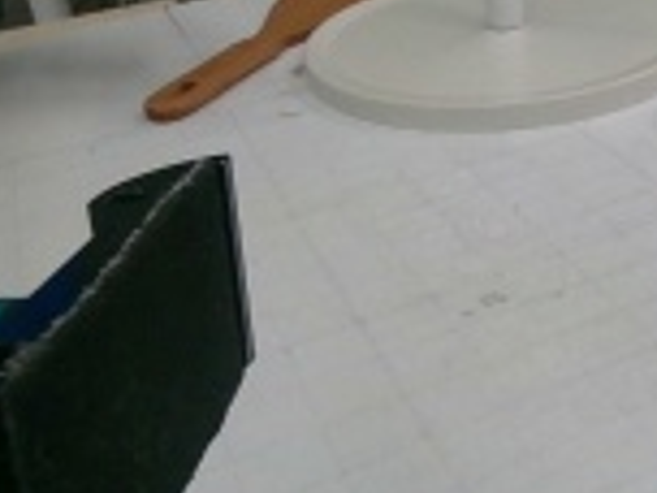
Estimate the extra distance from the camera to point column 41, row 105 compared with point column 598, row 400.
[A] 11 inches
[B] 23 inches
=> A
Can you tell if point column 373, row 170 is closer to the camera than point column 244, row 464?
[A] No
[B] Yes
=> A
How much distance separates the camera from point column 503, row 278?
[A] 19 inches
[B] 46 inches
[C] 12 inches
[D] 29 inches
=> C
Quick sanity check: point column 460, row 49 more than 11 inches out from the camera?
[A] No
[B] Yes
=> B
Point column 192, row 123: more than 9.4 inches from the lens or not?
[A] No
[B] Yes
=> B
What is the direct line distance between point column 41, row 105 and point column 460, row 49?
[A] 18 inches
[B] 4 inches
[C] 9 inches
=> C
